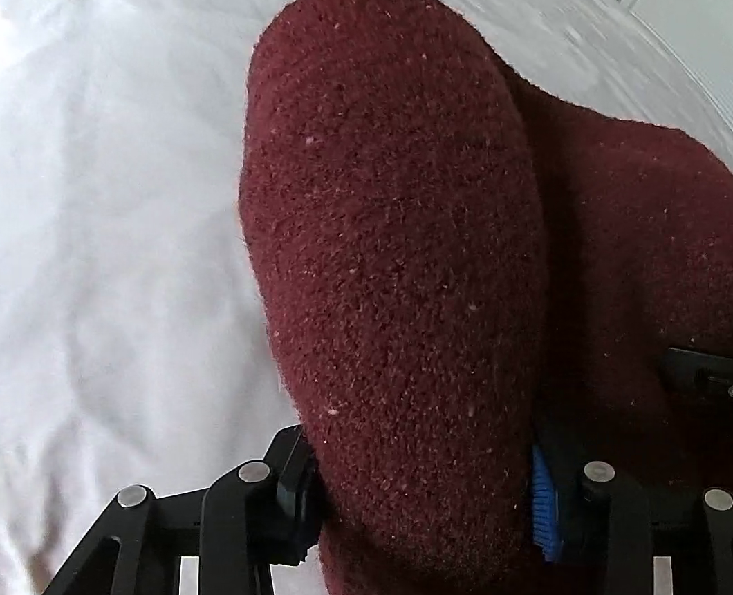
farther of the spot at 124,240 and the spot at 359,176:
spot at 124,240
the spot at 270,381 depth (centimetres):
21
3D dist the spot at 359,176 to the spot at 270,381 (centimetres):
15
